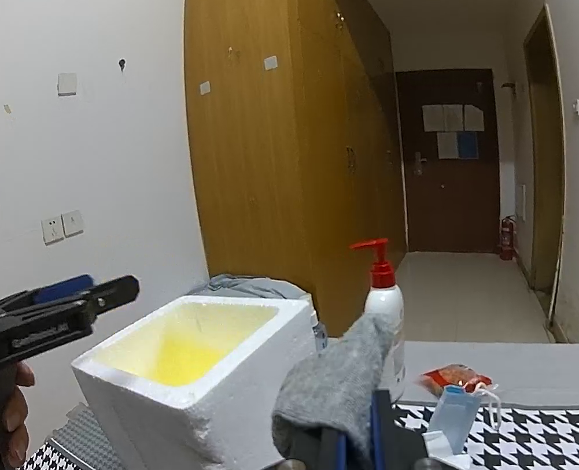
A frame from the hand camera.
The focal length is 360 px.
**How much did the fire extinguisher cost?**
I can't tell from the photo.

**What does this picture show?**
It shows a gripper holding a grey cloth item over a table with a white foam box and a pump bottle, in a room with a tall wooden cabinet.

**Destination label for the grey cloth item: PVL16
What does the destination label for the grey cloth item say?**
The destination label says PVL16.

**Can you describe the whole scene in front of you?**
A grey fabric item is held in the foreground, near a white foam box with a yellowish inside, a white bottle with a red pump and a red packet on a black-and-white patterned surface. Part of another device and some fingers show at the left edge. Behind them are a tall wooden cabinet and a hallway leading to a dark brown door with papers on it.

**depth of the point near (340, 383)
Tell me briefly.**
Depth: 9.6 centimeters.

